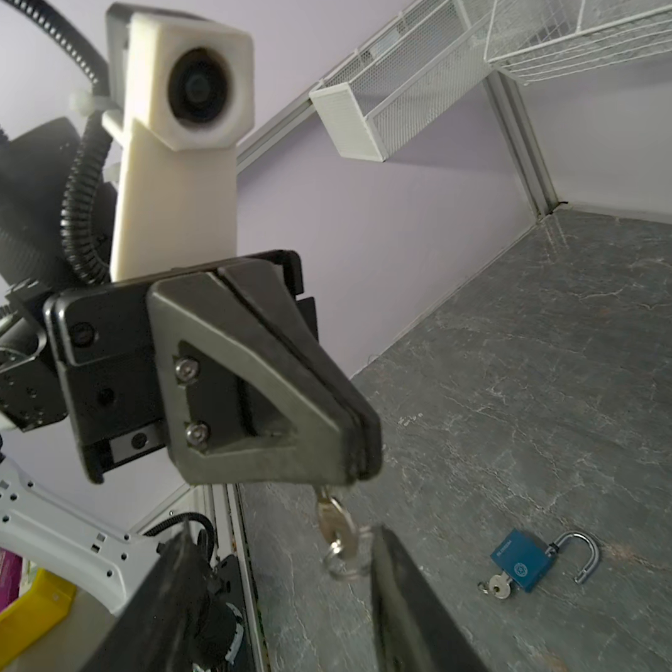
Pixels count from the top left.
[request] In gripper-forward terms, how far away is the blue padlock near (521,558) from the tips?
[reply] 18.3 centimeters
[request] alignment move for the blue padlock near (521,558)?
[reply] Right by 21.6 centimeters; down by 26.8 centimeters
